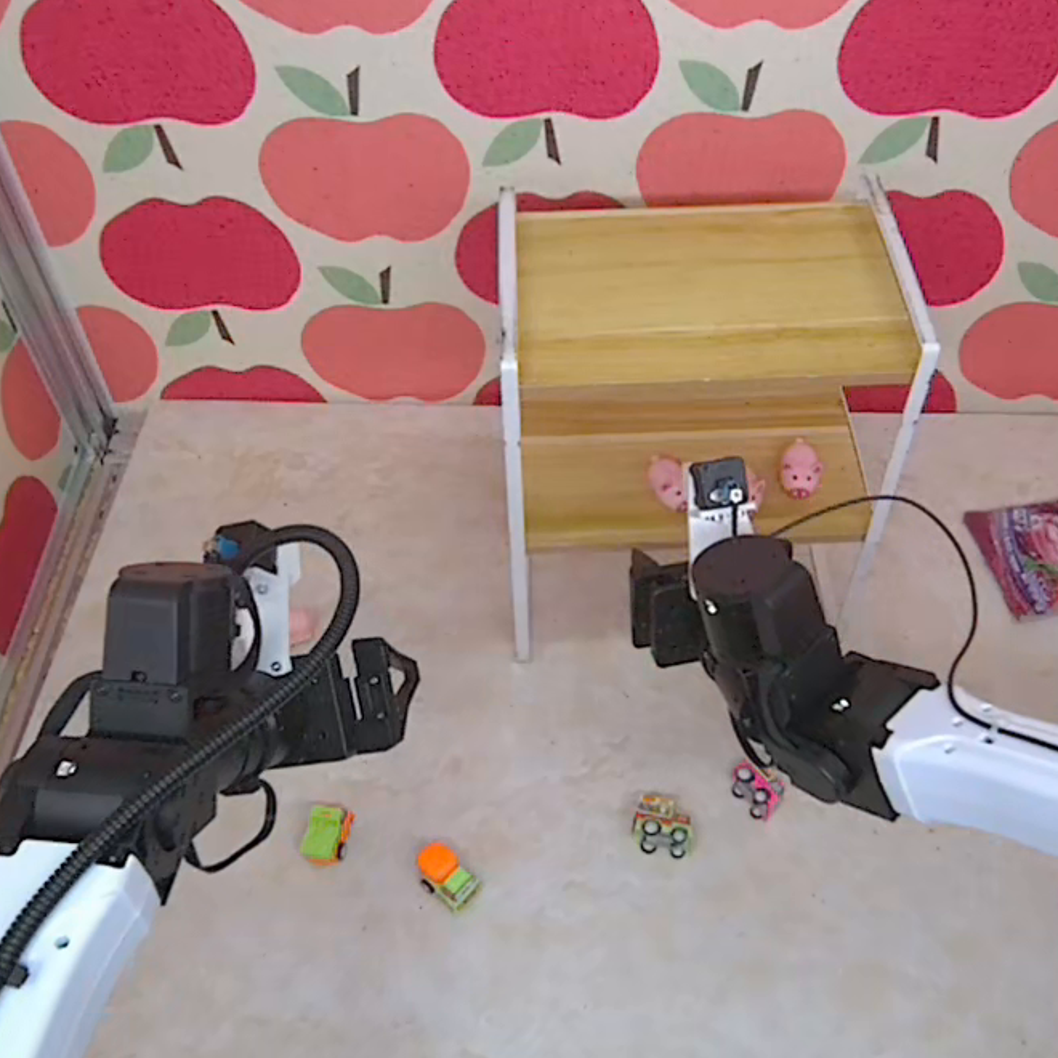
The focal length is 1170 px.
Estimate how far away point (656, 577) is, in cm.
79.7
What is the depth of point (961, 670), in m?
0.650
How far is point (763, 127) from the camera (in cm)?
103.1
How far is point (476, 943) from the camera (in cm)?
89.1
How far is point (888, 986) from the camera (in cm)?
86.5
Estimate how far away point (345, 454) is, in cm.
120.9
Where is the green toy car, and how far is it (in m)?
(326, 840), 0.918 m
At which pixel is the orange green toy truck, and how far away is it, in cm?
(440, 868), 89.2 cm
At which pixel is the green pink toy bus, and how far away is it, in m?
(658, 826), 0.918 m
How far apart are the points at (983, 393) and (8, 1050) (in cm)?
108.8
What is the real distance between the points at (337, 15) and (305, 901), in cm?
70.6
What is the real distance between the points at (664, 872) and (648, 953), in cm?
6.2
